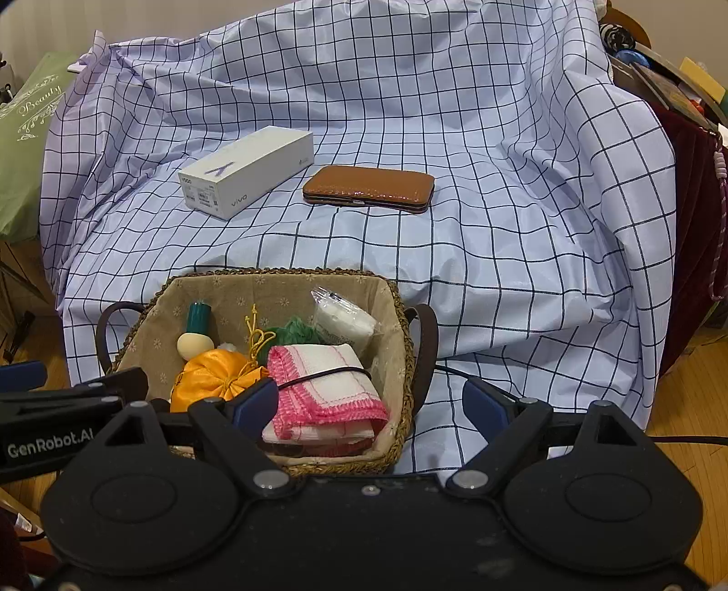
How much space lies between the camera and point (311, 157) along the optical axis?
1.564 ft

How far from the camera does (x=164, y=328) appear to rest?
28.3 centimetres

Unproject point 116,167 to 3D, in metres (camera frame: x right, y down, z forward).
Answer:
(-0.444, -0.230, 0.430)

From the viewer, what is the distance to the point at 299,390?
8.30 inches

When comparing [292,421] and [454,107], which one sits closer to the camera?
[292,421]

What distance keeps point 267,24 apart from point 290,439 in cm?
64.5

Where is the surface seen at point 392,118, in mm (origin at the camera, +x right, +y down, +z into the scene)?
(35, -329, 555)

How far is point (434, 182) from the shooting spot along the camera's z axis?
0.423m

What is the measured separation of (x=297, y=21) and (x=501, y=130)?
0.412 metres

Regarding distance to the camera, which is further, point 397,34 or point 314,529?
point 397,34

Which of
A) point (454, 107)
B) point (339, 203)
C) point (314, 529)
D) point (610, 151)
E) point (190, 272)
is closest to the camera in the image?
point (314, 529)

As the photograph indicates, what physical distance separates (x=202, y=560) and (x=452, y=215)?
36.4cm

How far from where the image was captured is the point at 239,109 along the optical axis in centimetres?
53.0

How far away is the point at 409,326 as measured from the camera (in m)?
0.273

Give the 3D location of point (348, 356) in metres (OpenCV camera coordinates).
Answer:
(-0.018, 0.041, 0.245)

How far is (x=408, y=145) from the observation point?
1.692ft

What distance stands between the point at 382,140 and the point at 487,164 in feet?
0.618

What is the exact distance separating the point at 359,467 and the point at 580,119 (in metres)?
0.382

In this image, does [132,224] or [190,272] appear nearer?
[190,272]

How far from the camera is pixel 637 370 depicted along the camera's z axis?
0.283 meters

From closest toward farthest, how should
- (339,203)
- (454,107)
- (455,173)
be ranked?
(339,203) < (455,173) < (454,107)

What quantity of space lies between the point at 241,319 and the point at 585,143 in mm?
405

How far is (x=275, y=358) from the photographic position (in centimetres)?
22.8
